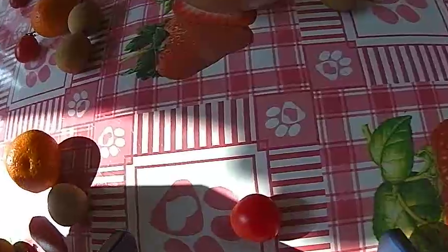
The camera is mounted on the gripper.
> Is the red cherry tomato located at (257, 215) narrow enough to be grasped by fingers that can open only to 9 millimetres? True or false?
False
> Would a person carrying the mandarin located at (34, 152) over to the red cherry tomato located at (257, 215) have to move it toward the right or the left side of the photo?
Right
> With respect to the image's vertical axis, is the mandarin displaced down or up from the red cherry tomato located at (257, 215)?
Up
